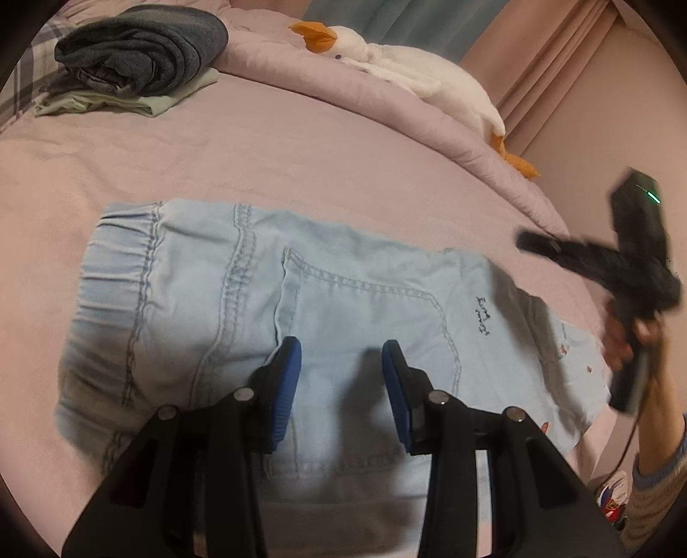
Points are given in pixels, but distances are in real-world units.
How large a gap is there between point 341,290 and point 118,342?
131mm

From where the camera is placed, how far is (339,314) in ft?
0.509

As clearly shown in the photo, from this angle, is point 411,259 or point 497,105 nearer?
point 411,259

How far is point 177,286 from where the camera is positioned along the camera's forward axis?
0.118 meters

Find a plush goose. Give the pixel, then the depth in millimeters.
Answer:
(408, 73), 502 millimeters

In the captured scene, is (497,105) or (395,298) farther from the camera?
(497,105)

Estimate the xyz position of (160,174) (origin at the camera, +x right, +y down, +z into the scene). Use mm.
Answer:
(-133, -80, 150)

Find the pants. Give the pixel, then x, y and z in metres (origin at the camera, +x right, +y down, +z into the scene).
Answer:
[266, 326], at (-0.038, 0.022, 0.130)

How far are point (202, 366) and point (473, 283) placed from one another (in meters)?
0.237

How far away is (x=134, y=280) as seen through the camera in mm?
106

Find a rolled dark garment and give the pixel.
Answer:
(142, 52)

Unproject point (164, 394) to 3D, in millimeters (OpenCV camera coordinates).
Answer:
(-80, 50, 92)

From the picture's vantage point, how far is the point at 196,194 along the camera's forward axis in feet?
0.519

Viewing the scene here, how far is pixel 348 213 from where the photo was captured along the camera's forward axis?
21.7 cm

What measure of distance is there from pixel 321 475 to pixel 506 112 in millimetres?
1630

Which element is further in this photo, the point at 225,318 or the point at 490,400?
the point at 490,400

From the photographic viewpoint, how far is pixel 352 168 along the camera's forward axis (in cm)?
26.4

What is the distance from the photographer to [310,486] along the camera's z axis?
0.315 feet

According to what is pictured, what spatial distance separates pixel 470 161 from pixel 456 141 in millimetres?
53

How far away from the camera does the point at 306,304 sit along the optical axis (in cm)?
14.9

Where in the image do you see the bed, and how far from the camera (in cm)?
[301,150], 24.3 cm
